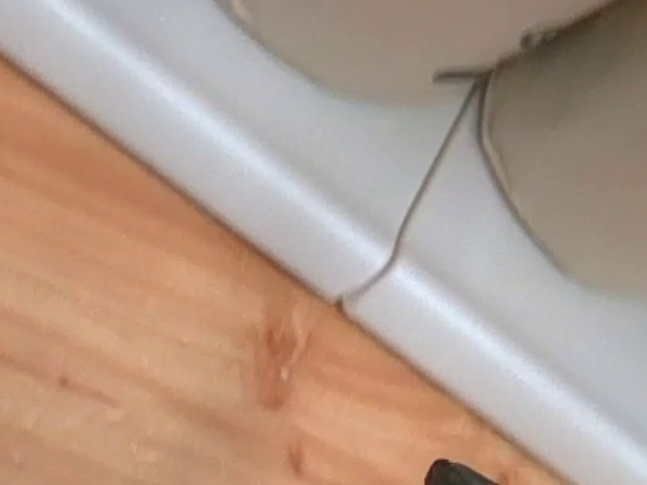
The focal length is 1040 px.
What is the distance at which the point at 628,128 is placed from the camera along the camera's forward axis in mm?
298

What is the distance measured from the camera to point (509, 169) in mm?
335

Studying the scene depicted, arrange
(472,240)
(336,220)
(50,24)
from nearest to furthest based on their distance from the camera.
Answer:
1. (50,24)
2. (336,220)
3. (472,240)

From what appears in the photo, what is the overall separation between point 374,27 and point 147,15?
0.205 feet

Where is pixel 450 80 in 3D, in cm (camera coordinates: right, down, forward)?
(3.5, -4.6, 31.6)

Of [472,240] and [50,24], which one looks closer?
[50,24]

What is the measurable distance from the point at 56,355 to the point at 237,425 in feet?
0.195

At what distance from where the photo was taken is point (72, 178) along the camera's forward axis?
29.7cm

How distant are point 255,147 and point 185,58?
32mm

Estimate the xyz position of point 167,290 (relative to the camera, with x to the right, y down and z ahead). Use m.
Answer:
(-0.047, 0.014, 0.304)

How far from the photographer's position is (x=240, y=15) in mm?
304

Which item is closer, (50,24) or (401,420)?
(50,24)

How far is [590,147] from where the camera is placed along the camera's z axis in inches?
12.17

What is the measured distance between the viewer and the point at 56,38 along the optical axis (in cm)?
27.8

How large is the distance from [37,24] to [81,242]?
0.202 feet

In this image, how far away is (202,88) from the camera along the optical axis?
0.297 meters

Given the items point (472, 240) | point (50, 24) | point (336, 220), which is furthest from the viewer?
point (472, 240)

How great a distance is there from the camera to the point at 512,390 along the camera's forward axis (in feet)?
1.087

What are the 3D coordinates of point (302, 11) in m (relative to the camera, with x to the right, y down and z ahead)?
(-0.007, -0.062, 0.294)

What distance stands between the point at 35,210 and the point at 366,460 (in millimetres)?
129

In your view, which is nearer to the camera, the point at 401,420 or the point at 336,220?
the point at 336,220

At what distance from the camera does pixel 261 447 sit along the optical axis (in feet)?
1.010
